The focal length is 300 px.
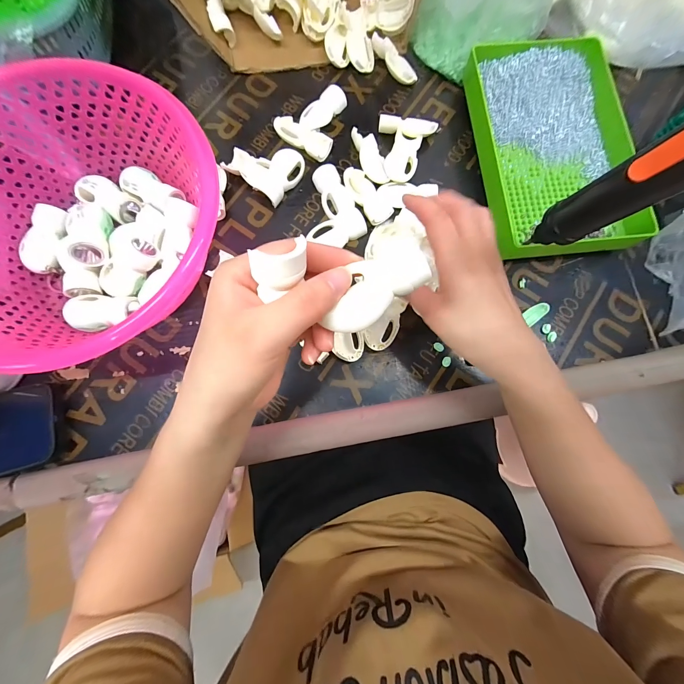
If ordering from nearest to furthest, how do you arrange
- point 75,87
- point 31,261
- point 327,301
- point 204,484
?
1. point 327,301
2. point 204,484
3. point 75,87
4. point 31,261

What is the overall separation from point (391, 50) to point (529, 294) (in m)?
0.331

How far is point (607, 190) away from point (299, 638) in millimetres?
389

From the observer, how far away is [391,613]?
0.217m

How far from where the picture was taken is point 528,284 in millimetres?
323

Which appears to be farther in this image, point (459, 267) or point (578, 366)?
point (578, 366)

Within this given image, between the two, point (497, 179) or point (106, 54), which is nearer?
point (497, 179)

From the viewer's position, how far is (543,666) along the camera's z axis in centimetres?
18.7

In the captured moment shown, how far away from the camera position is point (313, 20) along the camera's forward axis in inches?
13.51

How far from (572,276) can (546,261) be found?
3.1 centimetres

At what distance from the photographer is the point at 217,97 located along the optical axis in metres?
0.359

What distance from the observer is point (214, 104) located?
0.358 metres

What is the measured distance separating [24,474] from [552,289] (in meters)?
0.553

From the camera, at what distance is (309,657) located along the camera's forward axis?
21.6 cm

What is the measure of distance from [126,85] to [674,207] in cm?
59.1

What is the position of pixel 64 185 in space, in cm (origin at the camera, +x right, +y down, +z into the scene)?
(-29.4, -16.6, 31.7)

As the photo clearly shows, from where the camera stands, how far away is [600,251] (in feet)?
1.066

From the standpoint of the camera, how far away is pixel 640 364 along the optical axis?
1.010 feet

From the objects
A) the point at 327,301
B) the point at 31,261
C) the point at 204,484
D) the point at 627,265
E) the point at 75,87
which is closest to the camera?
the point at 327,301

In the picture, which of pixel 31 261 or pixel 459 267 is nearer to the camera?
pixel 459 267

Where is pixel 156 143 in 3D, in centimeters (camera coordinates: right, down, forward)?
(-18.3, -19.6, 29.5)

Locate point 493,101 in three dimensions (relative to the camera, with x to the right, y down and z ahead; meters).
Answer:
(0.173, -0.274, 0.341)

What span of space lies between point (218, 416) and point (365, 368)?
17.6 cm
